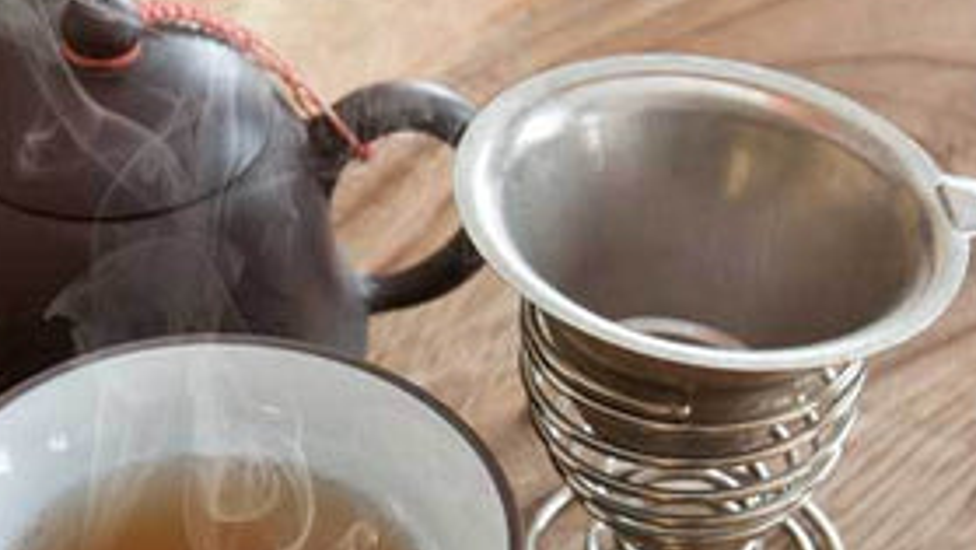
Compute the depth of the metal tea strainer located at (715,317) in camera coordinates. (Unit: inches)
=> 23.7 inches
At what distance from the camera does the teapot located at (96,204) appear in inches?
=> 22.3 inches
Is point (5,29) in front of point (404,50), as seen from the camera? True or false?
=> True
